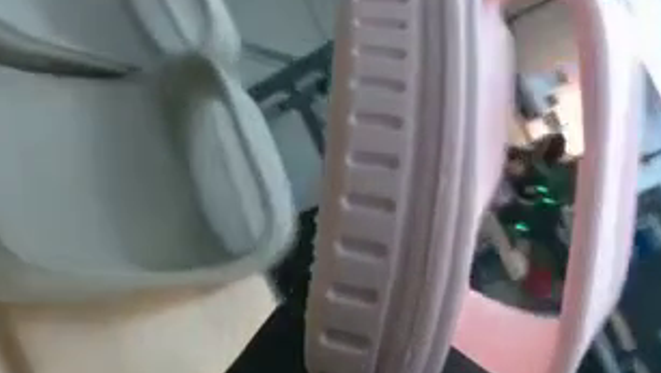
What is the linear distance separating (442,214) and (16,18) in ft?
0.72

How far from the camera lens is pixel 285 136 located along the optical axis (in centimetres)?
344.3

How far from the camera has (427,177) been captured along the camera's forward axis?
0.09m

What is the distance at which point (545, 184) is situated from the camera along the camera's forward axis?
3027mm

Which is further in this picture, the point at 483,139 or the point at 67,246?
the point at 67,246

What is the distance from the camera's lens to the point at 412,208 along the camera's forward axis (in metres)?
0.09

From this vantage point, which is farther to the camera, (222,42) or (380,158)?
(222,42)

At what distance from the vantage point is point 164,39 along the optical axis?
33.1 centimetres

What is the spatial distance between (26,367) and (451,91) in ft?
0.62

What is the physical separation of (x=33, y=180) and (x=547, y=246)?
119.87 inches

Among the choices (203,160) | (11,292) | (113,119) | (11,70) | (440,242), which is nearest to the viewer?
(440,242)

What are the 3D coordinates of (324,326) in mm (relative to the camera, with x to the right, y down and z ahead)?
(-1, 17, 84)

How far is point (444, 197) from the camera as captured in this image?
0.08m

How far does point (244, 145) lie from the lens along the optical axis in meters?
0.34

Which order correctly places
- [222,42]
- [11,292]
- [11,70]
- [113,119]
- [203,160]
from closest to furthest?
1. [11,292]
2. [11,70]
3. [113,119]
4. [203,160]
5. [222,42]

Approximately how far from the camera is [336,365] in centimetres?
8.3

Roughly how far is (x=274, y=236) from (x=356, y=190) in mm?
241

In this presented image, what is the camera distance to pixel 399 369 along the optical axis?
0.08m

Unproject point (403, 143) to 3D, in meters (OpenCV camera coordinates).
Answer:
(0.009, -0.005, 0.086)

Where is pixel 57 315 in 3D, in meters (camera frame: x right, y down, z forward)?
(-0.097, 0.046, 0.242)

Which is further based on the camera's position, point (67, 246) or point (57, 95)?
point (57, 95)
